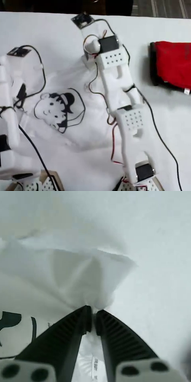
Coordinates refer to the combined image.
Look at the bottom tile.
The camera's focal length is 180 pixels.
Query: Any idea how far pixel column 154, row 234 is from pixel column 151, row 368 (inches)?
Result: about 6.5 in
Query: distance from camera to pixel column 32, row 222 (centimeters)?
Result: about 19.0 cm
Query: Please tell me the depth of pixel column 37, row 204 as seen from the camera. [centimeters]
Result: about 19.0 cm
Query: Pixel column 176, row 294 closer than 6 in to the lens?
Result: no
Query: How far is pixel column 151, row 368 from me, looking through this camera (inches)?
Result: about 2.7 in
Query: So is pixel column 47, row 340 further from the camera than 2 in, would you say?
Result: yes
